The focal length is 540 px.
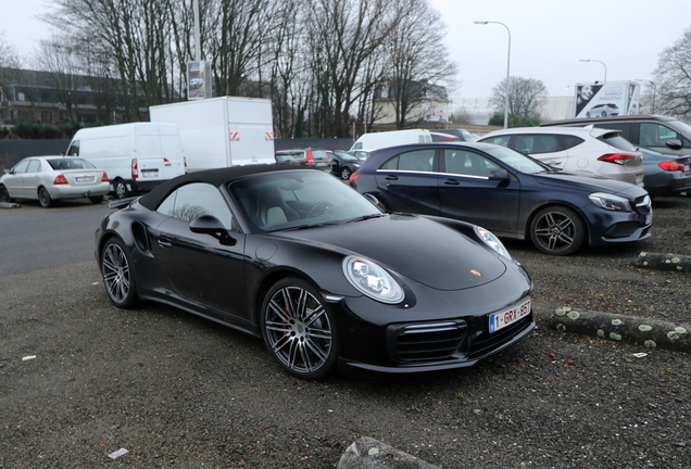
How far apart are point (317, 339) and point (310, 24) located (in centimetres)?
4259

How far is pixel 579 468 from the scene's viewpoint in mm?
2424

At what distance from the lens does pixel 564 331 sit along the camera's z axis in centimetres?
410

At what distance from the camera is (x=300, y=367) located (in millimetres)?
3482

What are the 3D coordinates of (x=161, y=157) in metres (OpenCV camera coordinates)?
(-5.77, -2.40, 16.91)

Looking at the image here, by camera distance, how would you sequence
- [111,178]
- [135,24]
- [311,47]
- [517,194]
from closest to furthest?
[517,194] < [111,178] < [135,24] < [311,47]

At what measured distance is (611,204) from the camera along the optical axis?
6.50 m

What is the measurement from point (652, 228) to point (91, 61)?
106ft

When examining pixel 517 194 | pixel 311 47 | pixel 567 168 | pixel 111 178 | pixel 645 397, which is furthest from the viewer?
pixel 311 47

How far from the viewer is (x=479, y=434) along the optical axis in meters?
2.75

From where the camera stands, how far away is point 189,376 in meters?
3.58

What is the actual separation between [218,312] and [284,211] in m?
0.91

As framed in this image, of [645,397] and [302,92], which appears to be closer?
[645,397]

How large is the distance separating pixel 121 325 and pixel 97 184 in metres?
12.7

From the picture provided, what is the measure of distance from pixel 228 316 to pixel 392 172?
4.81 meters

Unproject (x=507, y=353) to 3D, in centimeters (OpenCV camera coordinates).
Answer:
(114, 84, 379)

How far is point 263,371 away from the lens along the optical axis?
143 inches

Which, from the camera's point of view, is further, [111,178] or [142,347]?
[111,178]

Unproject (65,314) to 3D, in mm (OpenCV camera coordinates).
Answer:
(-2597, 741, 5008)

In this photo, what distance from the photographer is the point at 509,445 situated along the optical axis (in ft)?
8.64

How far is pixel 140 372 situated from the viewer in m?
3.65

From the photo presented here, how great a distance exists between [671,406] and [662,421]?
21 centimetres
